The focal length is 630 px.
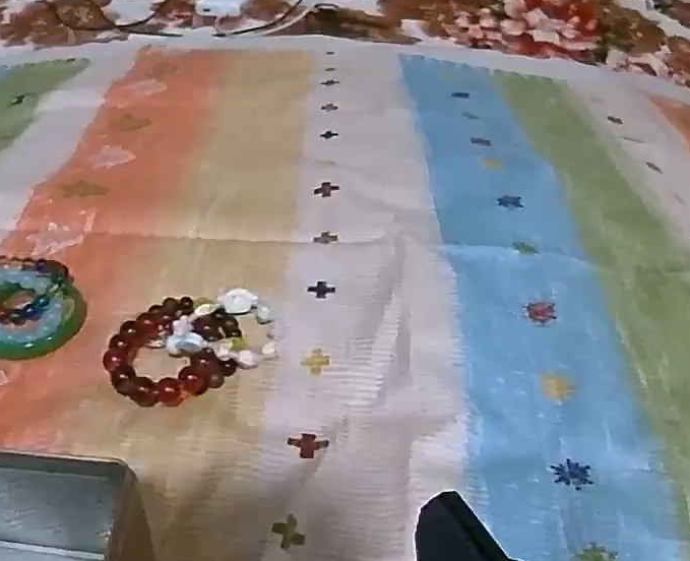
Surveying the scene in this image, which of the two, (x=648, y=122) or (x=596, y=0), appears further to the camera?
(x=596, y=0)

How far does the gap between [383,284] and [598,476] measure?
173mm

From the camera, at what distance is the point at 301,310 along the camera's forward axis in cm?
36.8

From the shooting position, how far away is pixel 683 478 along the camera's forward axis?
0.290m

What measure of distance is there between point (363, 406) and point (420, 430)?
32mm

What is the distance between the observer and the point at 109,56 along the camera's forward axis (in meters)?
0.717

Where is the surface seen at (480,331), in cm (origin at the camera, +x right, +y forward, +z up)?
(8.0, 36.2, -2.8)

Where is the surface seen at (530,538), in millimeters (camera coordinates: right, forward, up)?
(89, 257, -111)

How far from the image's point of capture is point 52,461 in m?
0.196

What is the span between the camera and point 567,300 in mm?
395

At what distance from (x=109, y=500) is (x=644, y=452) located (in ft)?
0.883

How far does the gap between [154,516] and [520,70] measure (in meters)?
0.696

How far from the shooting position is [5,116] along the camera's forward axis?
58.6 centimetres

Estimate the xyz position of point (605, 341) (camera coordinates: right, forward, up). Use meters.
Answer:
(0.166, 0.369, -0.034)

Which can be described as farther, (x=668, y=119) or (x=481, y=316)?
(x=668, y=119)

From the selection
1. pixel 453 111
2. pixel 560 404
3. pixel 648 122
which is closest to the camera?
pixel 560 404

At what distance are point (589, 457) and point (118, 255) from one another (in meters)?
0.319

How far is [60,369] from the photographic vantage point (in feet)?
1.037

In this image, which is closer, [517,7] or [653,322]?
[653,322]

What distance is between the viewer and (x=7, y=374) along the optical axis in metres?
0.308

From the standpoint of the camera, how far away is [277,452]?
28.5 cm

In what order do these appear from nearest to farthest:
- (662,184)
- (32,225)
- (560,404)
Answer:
1. (560,404)
2. (32,225)
3. (662,184)

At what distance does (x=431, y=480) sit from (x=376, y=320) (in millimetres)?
112
